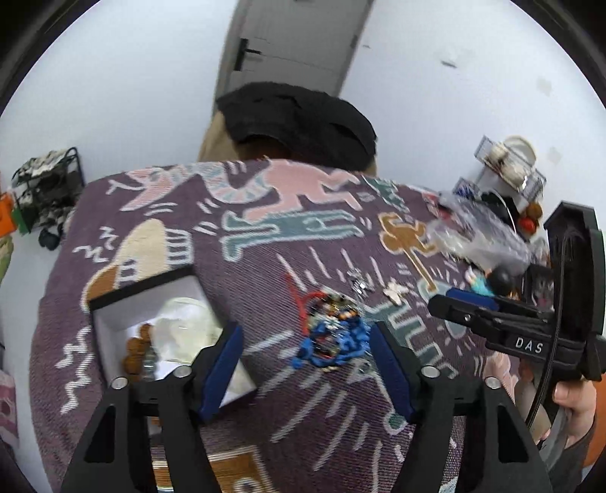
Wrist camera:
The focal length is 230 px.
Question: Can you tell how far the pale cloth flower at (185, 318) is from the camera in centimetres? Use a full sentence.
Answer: From where the picture was taken, the pale cloth flower at (185, 318) is about 16 centimeters away.

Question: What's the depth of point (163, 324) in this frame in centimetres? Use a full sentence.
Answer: The estimated depth of point (163, 324) from the camera is 16 centimeters.

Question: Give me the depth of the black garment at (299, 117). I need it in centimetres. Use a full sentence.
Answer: In camera coordinates, the black garment at (299, 117) has a depth of 55 centimeters.

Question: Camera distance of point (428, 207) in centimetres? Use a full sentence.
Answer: Seen from the camera, point (428, 207) lies at a depth of 55 centimeters.

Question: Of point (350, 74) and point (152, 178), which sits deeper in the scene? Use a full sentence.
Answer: Of point (350, 74) and point (152, 178), the one farther from the camera is point (350, 74).

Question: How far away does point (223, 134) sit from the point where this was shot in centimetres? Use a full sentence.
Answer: Point (223, 134) appears at a camera distance of 49 centimeters.

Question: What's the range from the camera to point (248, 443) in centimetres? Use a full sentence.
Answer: From the lens, point (248, 443) is about 14 centimeters away.

